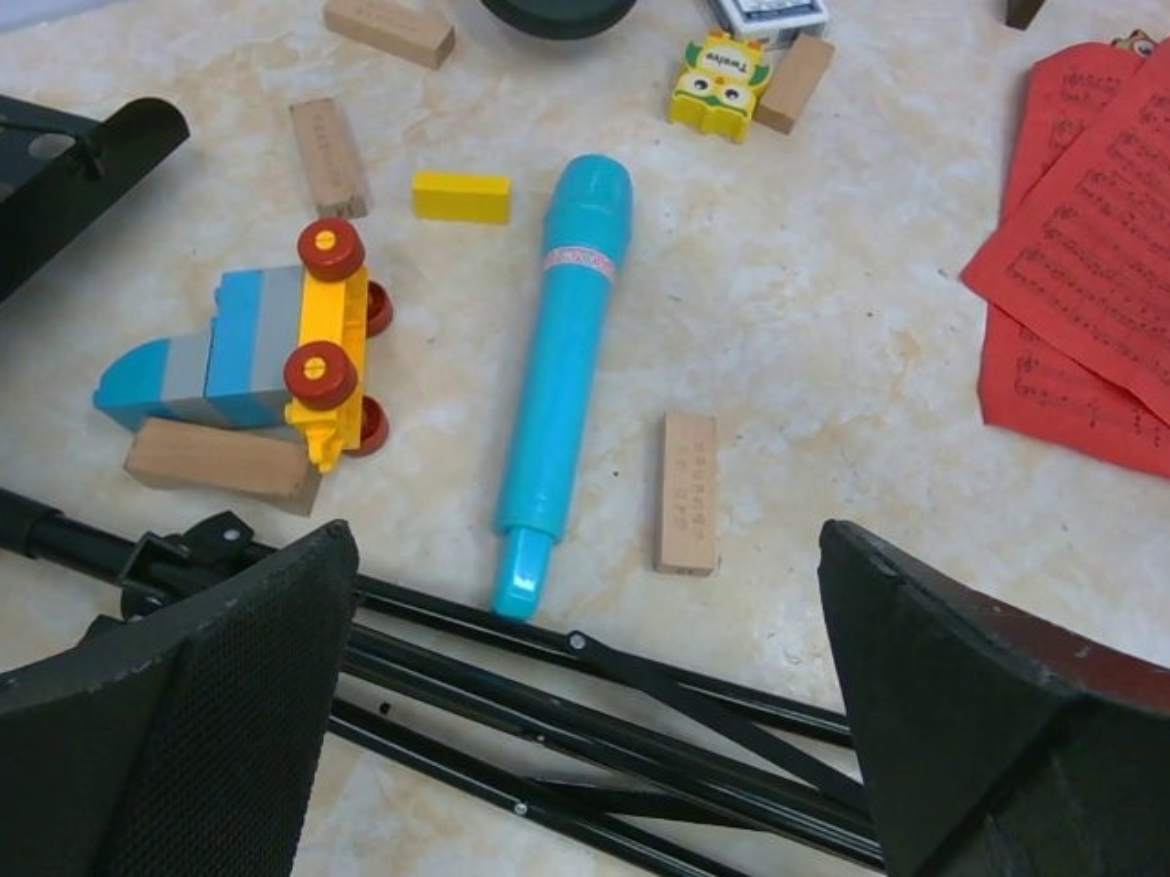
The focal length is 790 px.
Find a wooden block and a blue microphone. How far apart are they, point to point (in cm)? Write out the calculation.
Wooden block: at (688, 490), depth ≈ 36.0 cm
Blue microphone: at (560, 366), depth ≈ 35.9 cm
Gap in the image plane ≈ 8.1 cm
Depth gap = 36.0 − 35.9 = 0.1 cm
Total distance = √(gap in the image plane² + depth gap²) = √(8.1² + 0.1²) = 8.1 cm
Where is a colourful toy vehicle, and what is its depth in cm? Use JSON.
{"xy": [258, 357], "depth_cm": 33.6}
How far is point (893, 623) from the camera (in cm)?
11.2
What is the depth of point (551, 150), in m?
0.46
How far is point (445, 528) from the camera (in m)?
0.36
